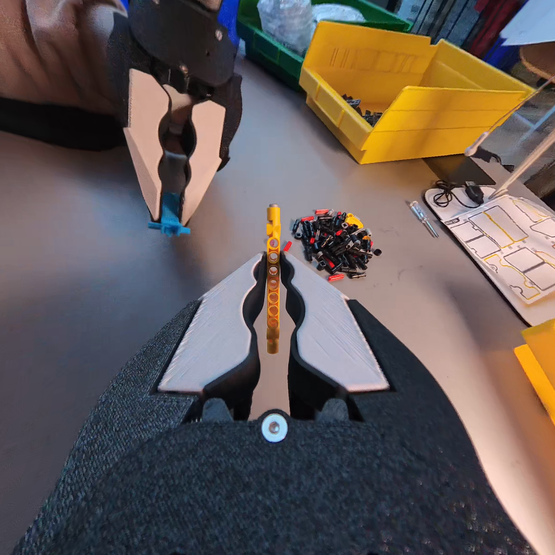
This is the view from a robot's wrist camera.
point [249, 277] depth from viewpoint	10.9 cm
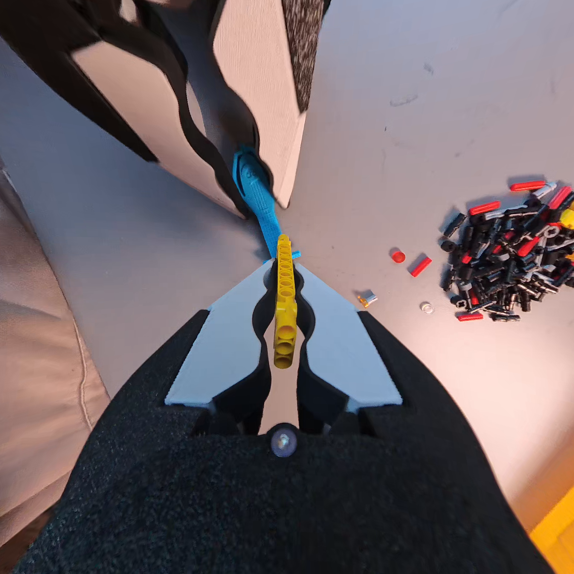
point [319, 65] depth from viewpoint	13.7 cm
